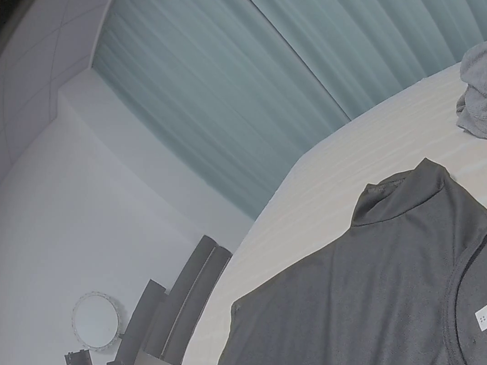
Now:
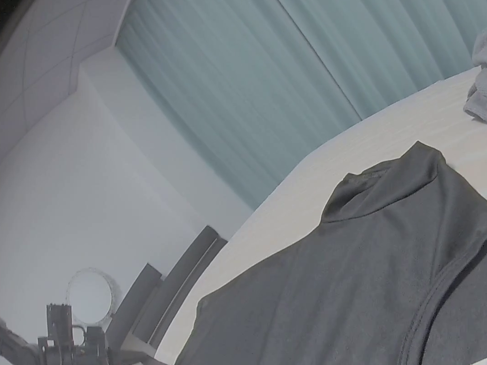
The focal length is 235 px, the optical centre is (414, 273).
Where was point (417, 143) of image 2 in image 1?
[425, 160]
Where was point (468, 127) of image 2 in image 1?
[461, 139]
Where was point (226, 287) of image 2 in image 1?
[260, 289]
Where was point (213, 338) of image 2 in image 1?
[263, 332]
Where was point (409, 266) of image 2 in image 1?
[436, 254]
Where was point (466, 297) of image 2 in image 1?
[477, 269]
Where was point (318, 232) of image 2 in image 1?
[350, 234]
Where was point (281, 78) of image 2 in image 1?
[267, 85]
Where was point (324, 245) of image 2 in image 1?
[360, 244]
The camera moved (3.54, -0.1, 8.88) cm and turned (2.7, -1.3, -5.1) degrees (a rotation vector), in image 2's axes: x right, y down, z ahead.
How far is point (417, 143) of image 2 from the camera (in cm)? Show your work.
Same point in image 1: (425, 160)
Lens distortion: too large to triangulate
Estimated depth ≈ 25.8 cm
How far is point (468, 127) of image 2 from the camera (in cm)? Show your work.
Same point in image 1: (461, 139)
Lens distortion: too large to triangulate
Estimated depth ≈ 30.7 cm
